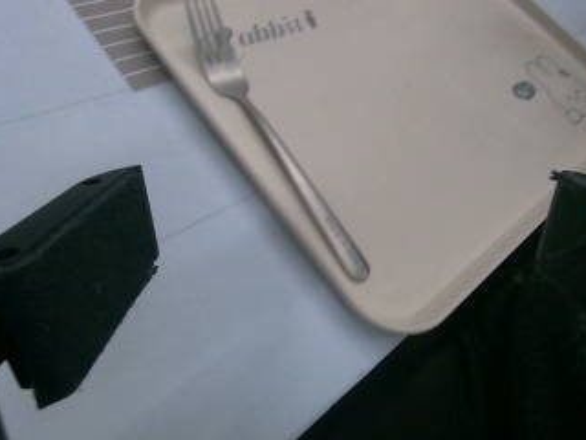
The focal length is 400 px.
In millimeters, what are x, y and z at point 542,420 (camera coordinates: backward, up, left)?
(-221, -117, -146)

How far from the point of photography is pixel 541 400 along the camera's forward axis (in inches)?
8.90

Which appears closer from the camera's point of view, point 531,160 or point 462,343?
point 462,343

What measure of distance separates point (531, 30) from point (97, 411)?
46.8cm

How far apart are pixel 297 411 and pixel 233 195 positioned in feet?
0.363

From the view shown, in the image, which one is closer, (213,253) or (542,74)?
(213,253)

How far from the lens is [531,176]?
0.276 m

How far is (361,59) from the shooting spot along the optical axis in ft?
0.952

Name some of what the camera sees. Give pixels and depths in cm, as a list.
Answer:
- fork [281,156]: 22.8 cm
- tray [409,110]: 27.6 cm

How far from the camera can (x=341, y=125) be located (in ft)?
0.830

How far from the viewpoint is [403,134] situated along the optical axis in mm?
263

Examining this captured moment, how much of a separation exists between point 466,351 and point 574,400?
6.5cm

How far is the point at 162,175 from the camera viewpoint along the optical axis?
210 mm

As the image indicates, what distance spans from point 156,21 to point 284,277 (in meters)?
0.186

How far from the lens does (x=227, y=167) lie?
223 mm

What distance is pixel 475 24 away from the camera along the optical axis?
357 mm

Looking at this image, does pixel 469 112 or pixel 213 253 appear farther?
pixel 469 112

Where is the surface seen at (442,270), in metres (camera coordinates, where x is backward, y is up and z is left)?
(-0.219, -0.028, -0.084)
